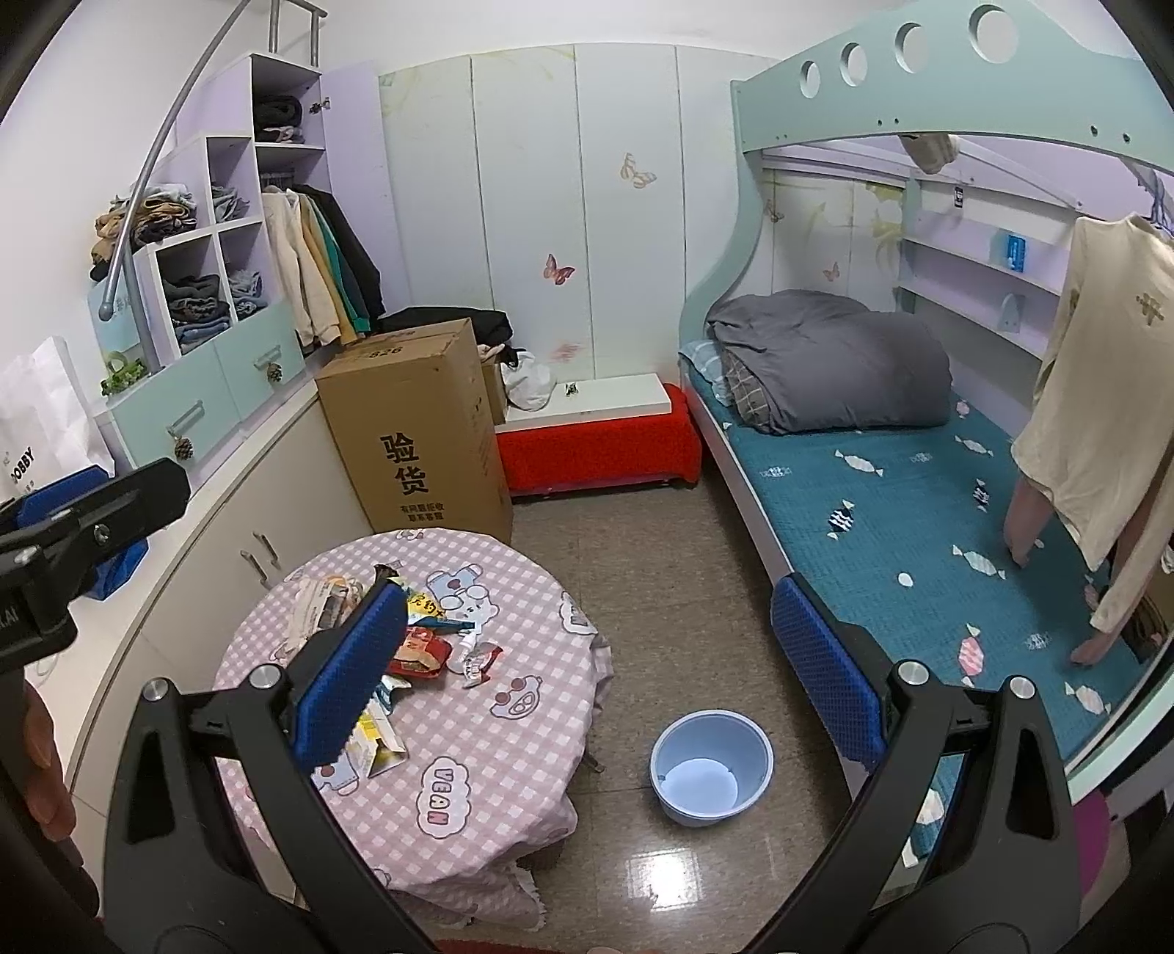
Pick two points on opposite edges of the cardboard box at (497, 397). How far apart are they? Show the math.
Physical size: about 23.5 cm
Edges: (490, 361), (502, 422)
Size in the image = sqrt((502 - 490)^2 + (422 - 361)^2) = 62 px
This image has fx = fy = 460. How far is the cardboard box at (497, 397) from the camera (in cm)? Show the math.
Distance = focal length * physical size / size in the image = 460 * 23.5 / 62 = 174.4 cm
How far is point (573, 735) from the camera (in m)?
0.407
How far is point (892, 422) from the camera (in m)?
1.299
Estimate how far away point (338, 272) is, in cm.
123.2
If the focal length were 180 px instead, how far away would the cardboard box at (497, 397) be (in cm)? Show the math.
Distance = focal length * physical size / size in the image = 180 * 23.5 / 62 = 68.2 cm
